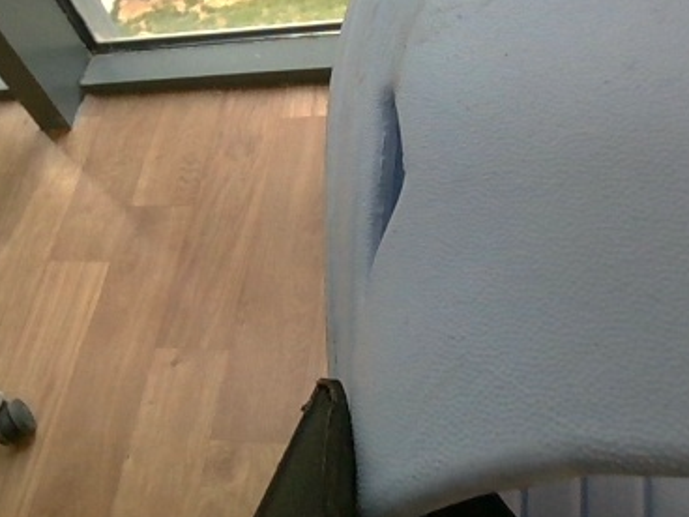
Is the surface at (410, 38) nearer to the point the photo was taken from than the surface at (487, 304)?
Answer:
no
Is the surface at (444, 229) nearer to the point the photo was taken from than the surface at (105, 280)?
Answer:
yes
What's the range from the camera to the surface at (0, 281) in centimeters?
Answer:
103.3 cm
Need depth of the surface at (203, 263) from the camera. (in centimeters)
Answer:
99.0 cm
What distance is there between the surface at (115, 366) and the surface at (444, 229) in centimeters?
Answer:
90.1 cm
